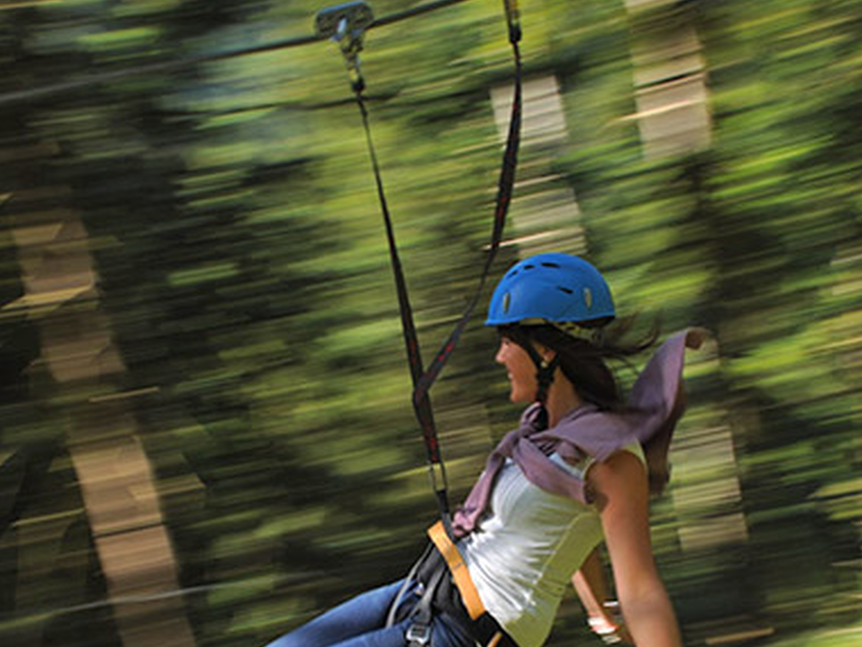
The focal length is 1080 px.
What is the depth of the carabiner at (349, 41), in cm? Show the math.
Opposite edges: (364, 1), (352, 90)
Real size ≈ 21.3 cm
Size in pixels = sqrt((364 - 352)^2 + (90 - 1)^2) = 90 px
Depth = focal length * real size / size in pixels = 1080 * 21.3 / 90 = 255.6 cm
